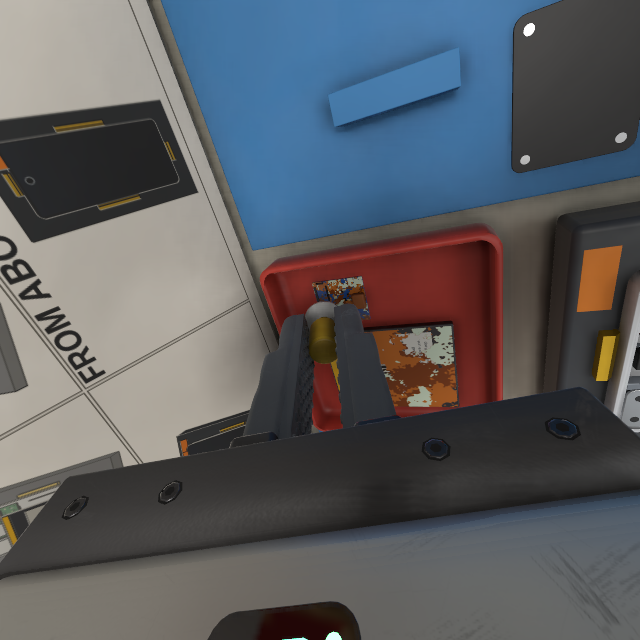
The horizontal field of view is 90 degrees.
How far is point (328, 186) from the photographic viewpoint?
0.15 m

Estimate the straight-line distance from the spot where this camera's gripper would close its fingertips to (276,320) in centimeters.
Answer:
3.5

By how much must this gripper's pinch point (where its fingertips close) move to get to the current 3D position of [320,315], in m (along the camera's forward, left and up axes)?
(0.004, 0.002, 0.006)

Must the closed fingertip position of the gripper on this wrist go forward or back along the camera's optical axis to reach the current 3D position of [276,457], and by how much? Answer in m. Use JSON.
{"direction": "back", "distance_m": 0.090}

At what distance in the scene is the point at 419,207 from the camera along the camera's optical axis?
0.468ft

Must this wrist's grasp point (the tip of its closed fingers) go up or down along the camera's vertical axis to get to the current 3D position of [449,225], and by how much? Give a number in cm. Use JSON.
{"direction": "up", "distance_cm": 4.7}

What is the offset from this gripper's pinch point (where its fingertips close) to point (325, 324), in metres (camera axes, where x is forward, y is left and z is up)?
(-0.009, -0.001, 0.002)

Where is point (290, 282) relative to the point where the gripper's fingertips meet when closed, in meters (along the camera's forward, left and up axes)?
(0.027, 0.018, 0.025)

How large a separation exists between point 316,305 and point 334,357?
32 millimetres

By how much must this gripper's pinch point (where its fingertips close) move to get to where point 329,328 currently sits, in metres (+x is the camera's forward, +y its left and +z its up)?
(-0.012, -0.002, 0.000)

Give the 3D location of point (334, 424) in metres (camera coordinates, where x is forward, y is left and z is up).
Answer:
(0.214, -0.010, -0.070)

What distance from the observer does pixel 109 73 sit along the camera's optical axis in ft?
0.41

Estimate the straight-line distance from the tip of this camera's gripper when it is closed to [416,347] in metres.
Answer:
0.06

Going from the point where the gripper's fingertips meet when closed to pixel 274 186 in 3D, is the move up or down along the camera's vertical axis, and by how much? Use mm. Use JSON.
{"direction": "up", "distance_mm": 69}

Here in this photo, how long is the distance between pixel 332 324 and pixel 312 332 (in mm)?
10

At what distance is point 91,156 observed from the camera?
0.413 ft

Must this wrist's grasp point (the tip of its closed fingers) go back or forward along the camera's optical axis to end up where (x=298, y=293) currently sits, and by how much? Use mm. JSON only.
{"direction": "forward", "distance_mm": 29}

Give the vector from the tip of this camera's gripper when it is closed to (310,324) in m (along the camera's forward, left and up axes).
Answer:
(0.008, 0.007, 0.001)

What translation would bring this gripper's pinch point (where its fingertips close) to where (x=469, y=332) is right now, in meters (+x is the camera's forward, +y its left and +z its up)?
(0.013, -0.076, -0.003)
